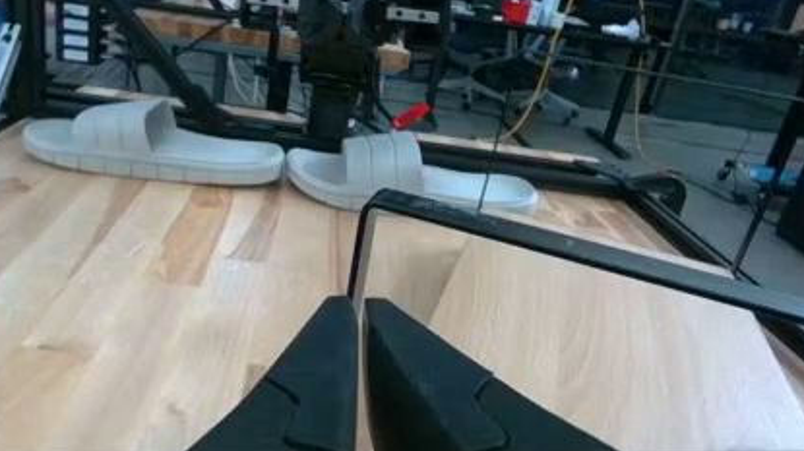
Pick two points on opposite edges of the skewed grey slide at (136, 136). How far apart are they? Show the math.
Real size ≈ 26.4 cm
Edges: (28, 127), (281, 150)
Apparent size = √((281 − 28)² + (150 − 127)²) = 254 px
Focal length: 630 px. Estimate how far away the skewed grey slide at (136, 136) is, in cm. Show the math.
Depth = focal length × real size ÷ apparent size = 630 × 26.4 ÷ 254 = 65.5 cm
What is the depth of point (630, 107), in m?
4.72
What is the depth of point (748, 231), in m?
2.96
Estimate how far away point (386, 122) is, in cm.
78.7
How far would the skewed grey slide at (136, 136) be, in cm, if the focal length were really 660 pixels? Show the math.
Depth = focal length × real size ÷ apparent size = 660 × 26.4 ÷ 254 = 68.6 cm
